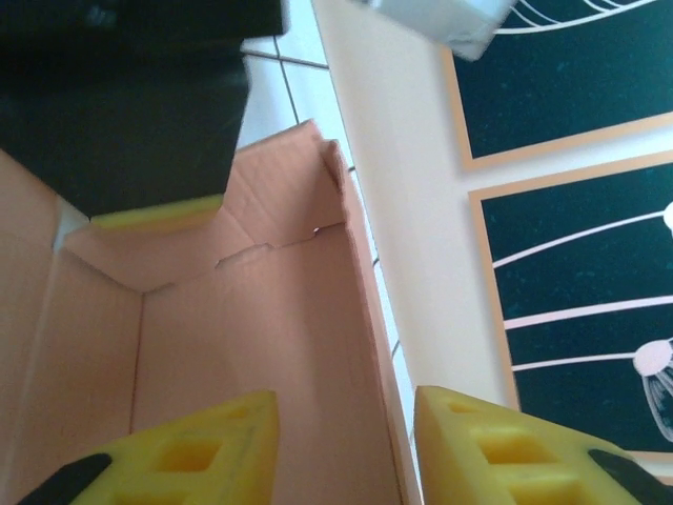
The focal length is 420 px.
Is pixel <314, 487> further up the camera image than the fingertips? no
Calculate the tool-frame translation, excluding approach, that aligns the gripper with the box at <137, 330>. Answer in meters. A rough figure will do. left: 0.08 meters; down: 0.03 meters
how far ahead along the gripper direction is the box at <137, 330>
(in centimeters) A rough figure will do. 6 centimeters
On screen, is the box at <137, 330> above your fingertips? yes
